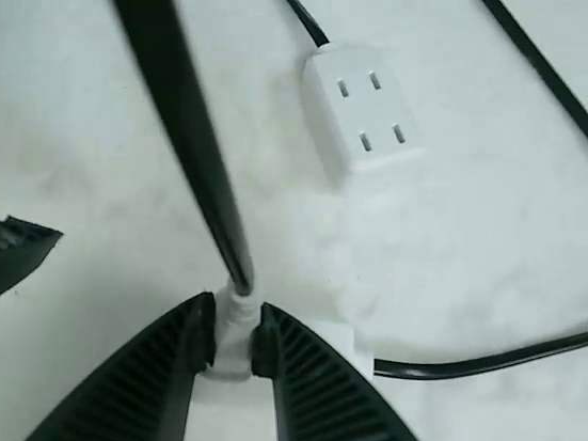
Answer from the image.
the white outlet socket-the small white plug closer to camera:
small white plug
estimated width of the white outlet socket (centimetres):
3.4
